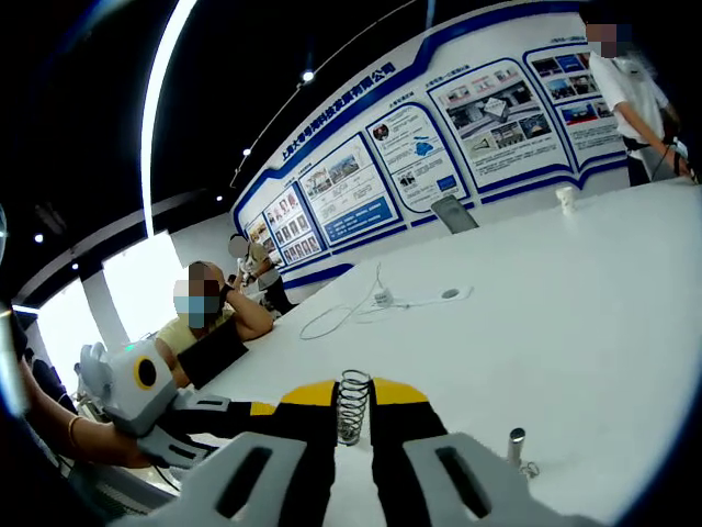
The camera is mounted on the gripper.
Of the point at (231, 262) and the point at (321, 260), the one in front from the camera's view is the point at (321, 260).
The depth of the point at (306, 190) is 294 cm.
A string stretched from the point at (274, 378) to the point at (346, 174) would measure 246 cm.
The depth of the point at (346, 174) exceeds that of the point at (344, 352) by 205 cm.
